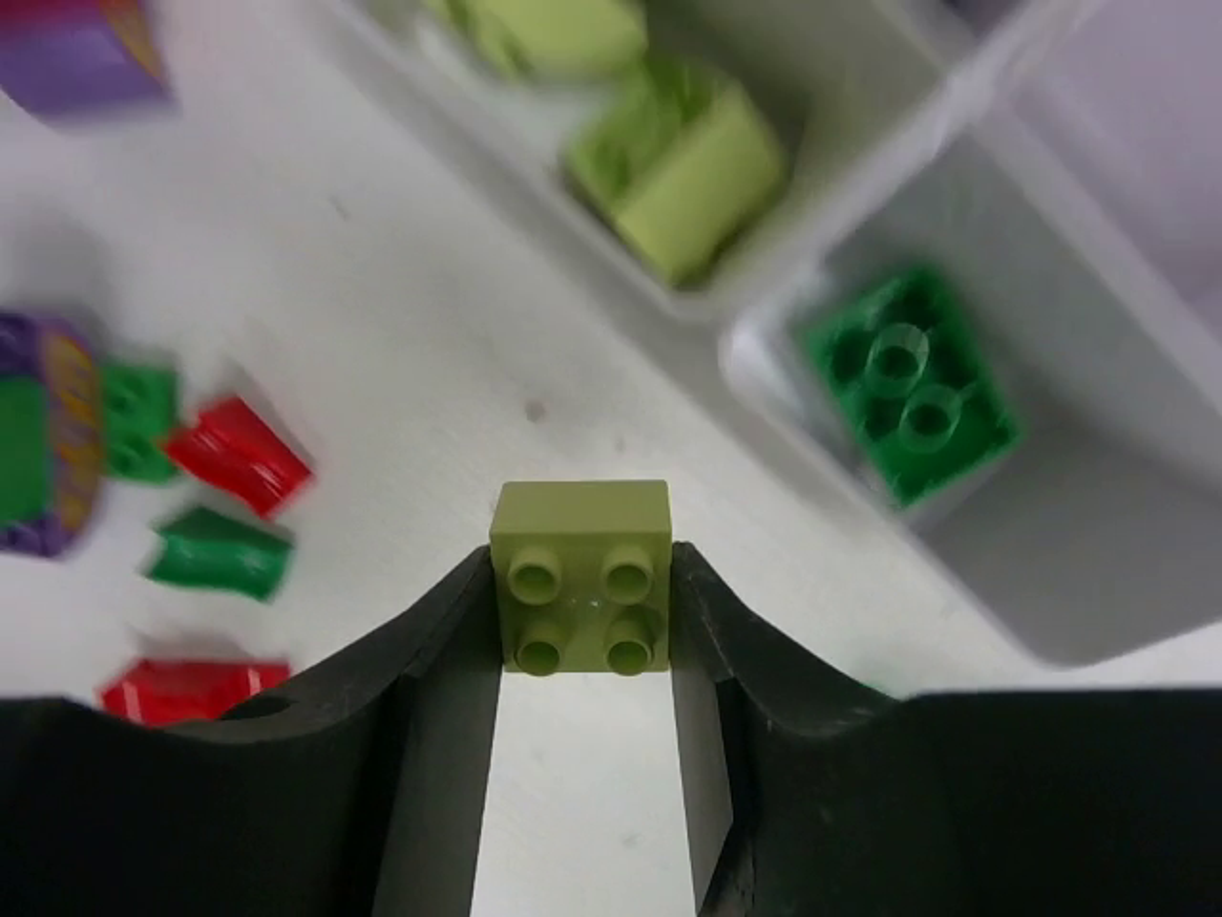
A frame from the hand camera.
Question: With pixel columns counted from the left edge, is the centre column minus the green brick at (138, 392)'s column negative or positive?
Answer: positive

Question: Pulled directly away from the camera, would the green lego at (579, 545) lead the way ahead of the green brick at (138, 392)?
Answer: no

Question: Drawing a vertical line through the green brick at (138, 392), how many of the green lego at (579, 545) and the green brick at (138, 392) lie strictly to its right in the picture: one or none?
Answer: one

